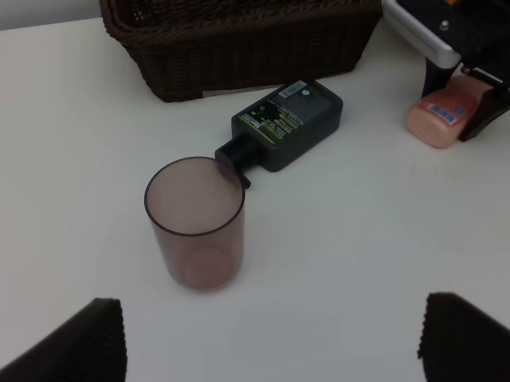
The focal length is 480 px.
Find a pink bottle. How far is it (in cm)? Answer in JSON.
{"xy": [440, 117], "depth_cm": 47.5}
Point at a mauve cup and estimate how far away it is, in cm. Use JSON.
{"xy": [195, 195], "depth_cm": 37.6}
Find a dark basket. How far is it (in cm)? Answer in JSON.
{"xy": [192, 47], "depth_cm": 46.7}
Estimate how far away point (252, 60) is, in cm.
50.6
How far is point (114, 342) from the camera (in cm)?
11.4
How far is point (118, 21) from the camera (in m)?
0.454
